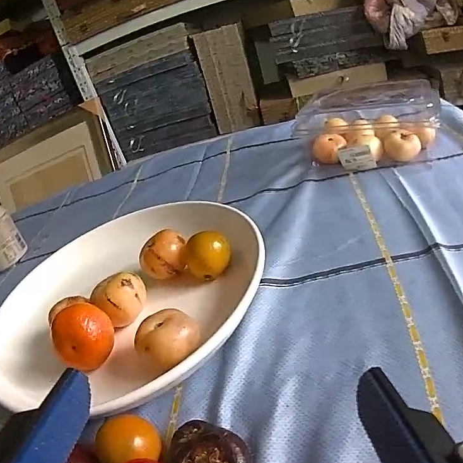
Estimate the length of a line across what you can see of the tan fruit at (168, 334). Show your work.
Actual size: about 3.6 cm
Edges: (147, 356), (188, 315)
Size in pixels = sqrt((188 - 147)^2 + (356 - 315)^2) = 58 px
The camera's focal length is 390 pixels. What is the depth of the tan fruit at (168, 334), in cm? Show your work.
Depth = focal length * actual size / size in pixels = 390 * 3.6 / 58 = 24.2 cm
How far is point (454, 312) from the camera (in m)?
0.22
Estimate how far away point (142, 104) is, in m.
1.32
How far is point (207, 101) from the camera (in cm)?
130.1
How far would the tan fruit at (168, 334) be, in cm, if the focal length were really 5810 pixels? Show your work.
Depth = focal length * actual size / size in pixels = 5810 * 3.6 / 58 = 360.6 cm
